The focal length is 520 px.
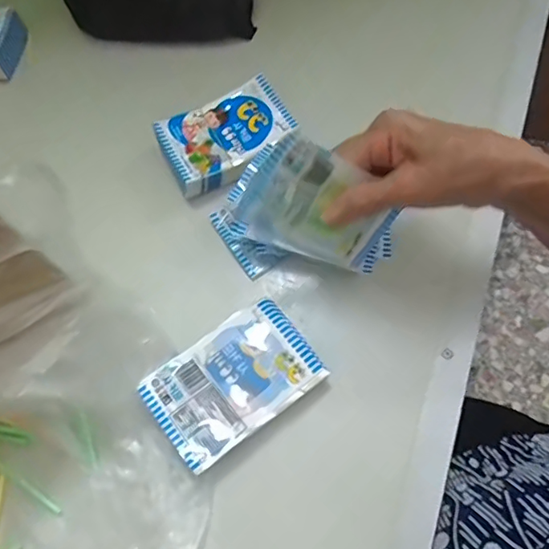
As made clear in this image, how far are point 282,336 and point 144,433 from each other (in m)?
0.114

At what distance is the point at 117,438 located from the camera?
35.5 cm

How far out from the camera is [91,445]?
352 mm

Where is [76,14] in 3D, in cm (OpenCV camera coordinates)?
(-18.8, -24.7, 49.7)

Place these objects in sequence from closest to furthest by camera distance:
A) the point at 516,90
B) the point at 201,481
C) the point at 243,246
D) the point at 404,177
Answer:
1. the point at 404,177
2. the point at 201,481
3. the point at 243,246
4. the point at 516,90

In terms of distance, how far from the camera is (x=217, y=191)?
1.439 ft

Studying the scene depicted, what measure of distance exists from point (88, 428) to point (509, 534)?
29.4 centimetres

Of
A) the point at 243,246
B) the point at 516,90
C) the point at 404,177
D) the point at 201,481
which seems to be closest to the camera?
the point at 404,177

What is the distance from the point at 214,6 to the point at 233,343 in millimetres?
328

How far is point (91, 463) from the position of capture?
350 mm

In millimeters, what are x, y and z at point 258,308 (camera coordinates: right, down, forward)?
(-11, 24, 369)

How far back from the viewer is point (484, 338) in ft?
3.393

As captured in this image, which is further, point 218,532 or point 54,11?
point 54,11

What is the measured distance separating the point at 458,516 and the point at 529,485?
56mm

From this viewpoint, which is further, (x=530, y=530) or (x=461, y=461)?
(x=461, y=461)

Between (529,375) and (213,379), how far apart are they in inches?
33.07

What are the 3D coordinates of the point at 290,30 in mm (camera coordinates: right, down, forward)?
(17, -272, 583)

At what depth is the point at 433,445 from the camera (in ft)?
1.164

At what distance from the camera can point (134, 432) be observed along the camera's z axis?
35.6 centimetres

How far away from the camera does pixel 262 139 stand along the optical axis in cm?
42.8

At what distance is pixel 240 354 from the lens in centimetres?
35.4

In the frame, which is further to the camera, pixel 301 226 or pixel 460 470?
pixel 460 470

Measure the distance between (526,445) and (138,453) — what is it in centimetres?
32.2
